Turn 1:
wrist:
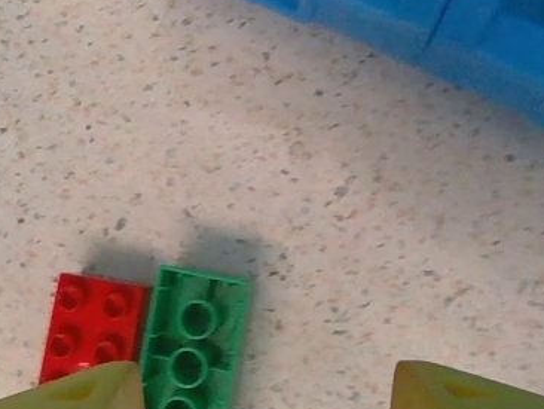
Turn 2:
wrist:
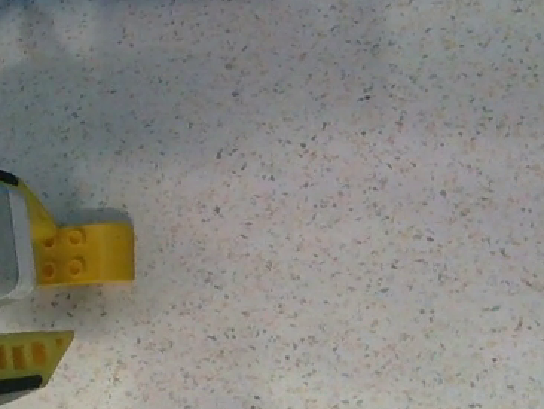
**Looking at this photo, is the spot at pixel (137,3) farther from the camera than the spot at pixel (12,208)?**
yes

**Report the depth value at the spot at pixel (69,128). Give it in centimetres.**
approx. 35.2 cm

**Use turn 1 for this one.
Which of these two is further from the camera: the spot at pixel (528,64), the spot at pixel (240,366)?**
the spot at pixel (240,366)

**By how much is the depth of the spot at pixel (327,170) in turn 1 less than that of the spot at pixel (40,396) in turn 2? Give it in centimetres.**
10.8 cm

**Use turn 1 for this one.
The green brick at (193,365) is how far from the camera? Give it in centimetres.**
approx. 20.1 cm

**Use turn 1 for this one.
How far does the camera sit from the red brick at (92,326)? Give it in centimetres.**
approx. 20.3 cm

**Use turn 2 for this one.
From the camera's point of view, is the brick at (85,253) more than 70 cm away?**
no

